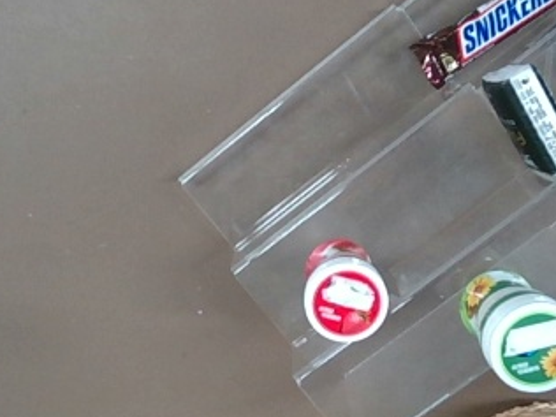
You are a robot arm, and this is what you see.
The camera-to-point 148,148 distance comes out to 599 mm.
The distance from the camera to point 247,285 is 547 mm.
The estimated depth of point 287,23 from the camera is 578 mm.
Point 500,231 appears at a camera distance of 540 mm.
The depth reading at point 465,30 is 488 mm.
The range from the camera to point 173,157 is 600 mm.
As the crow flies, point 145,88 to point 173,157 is 62 mm.
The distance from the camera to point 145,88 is 589 mm.
